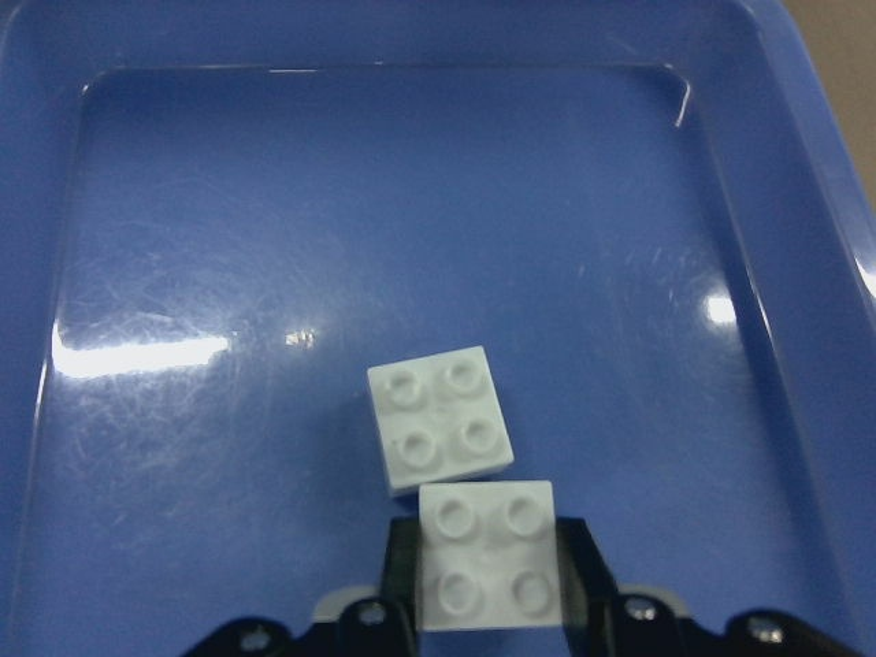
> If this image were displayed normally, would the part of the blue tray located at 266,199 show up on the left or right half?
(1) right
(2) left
(2) left
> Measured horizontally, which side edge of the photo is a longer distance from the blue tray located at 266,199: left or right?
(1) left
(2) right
(2) right
